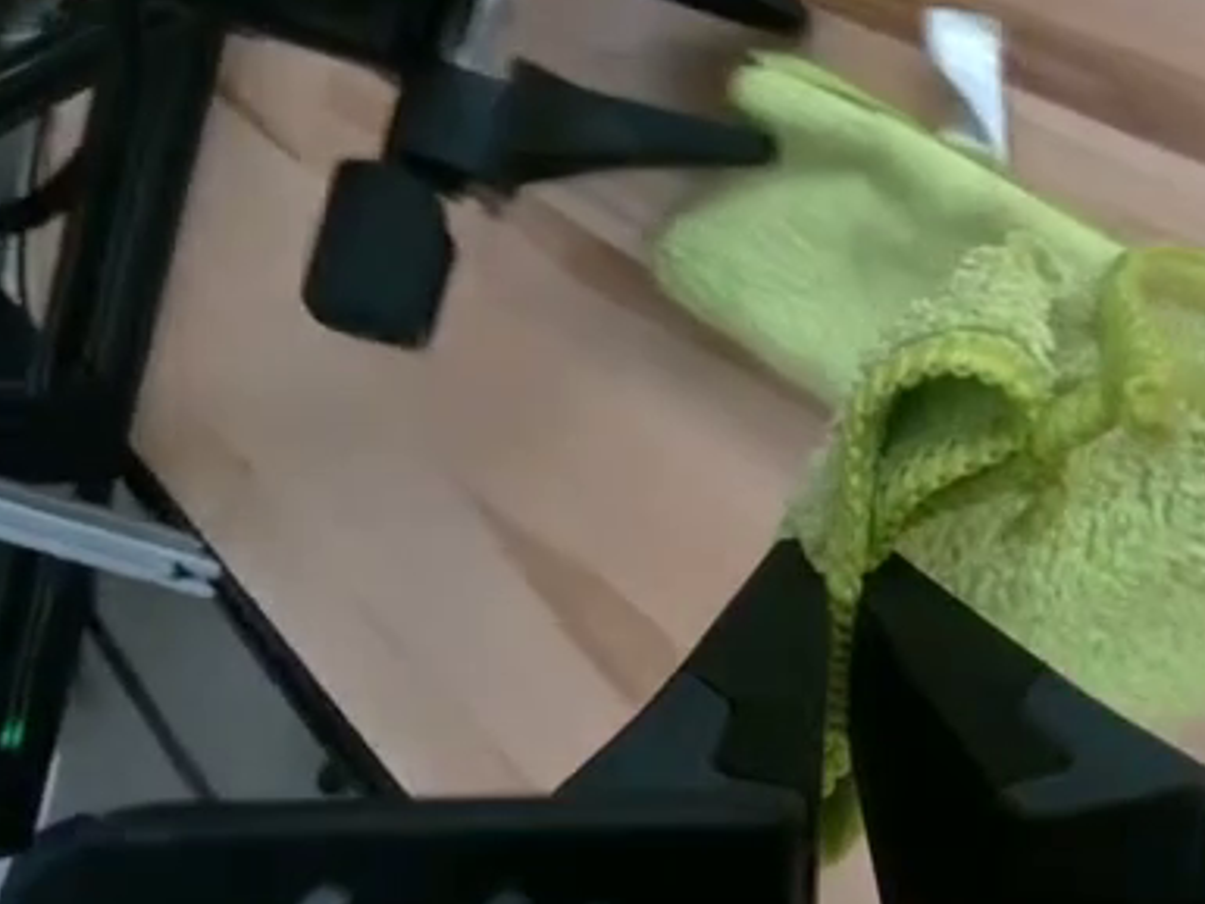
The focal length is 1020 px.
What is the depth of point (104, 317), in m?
0.487
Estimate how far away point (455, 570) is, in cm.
36.4
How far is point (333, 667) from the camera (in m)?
0.410
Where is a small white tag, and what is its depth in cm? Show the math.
Position in the image: (959, 32)
Edges: (962, 9), (968, 137)
Size in the image = sqrt((968 - 962)^2 + (137 - 9)^2) = 128 px
True size ≈ 3.1 cm
Distance = focal length * true size / size in the image = 1020 * 3.1 / 128 = 24.7 cm
